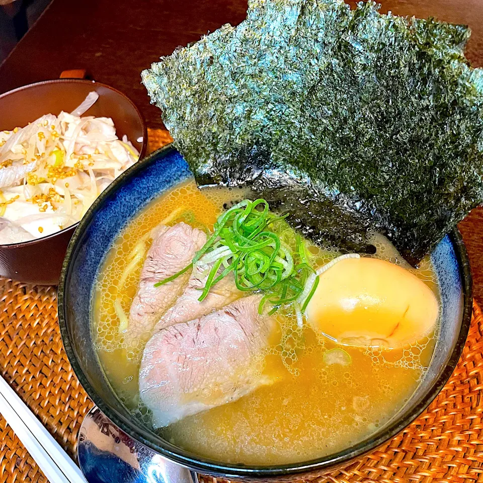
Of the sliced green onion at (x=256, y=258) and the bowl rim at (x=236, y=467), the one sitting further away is the sliced green onion.
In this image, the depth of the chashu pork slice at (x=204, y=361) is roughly 30 centimetres.
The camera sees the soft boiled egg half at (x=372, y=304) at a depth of 30 centimetres.
